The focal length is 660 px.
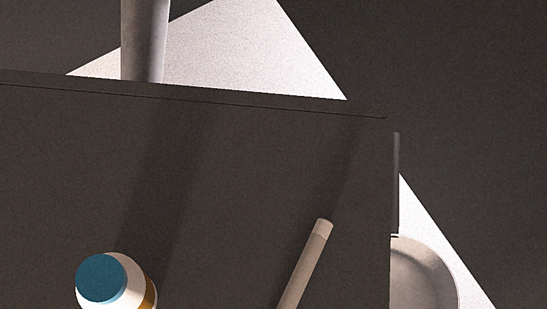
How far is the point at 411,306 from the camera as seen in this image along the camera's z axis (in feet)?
3.695

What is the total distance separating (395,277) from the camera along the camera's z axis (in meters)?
1.142

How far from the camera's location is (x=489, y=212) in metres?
1.866

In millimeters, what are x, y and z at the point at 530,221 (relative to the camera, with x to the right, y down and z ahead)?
(726, 190, 1861)

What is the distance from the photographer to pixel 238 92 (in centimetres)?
56.7

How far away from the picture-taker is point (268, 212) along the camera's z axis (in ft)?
1.744

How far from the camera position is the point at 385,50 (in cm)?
203.0

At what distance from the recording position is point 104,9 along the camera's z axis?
1.148 metres

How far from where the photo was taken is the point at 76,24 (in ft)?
3.747

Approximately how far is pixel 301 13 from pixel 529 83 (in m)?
0.731

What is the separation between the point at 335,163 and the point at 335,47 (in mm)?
1522

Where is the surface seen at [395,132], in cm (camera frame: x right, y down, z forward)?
(20.0, -3.5, 108.1)

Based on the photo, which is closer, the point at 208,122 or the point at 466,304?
the point at 208,122

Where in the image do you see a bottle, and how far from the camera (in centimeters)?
(113, 284), 40.6 centimeters

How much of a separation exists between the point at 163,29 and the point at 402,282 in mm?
629

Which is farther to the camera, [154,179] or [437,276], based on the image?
[437,276]

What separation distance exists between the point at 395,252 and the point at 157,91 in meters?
0.697
